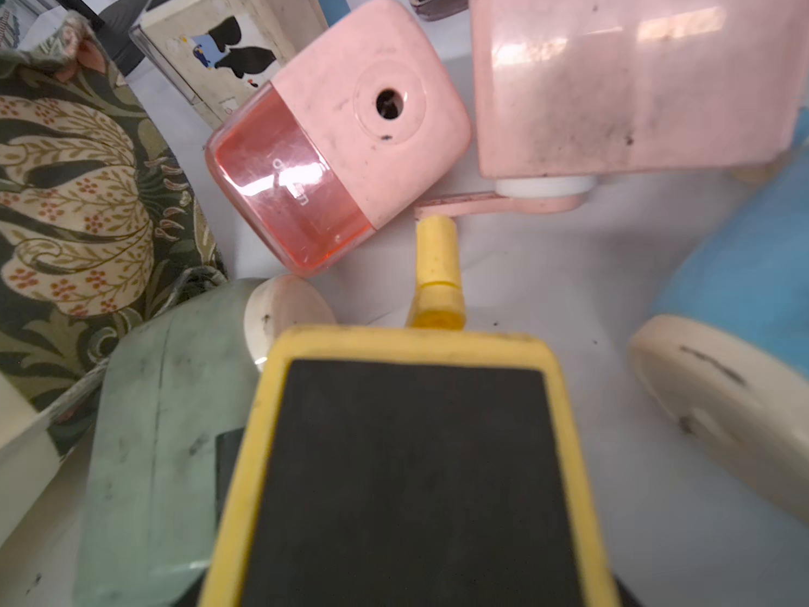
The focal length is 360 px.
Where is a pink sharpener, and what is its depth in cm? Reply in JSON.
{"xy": [345, 137], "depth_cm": 10.9}
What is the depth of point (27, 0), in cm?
52.2
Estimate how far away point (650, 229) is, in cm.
12.7
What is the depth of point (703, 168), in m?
0.10
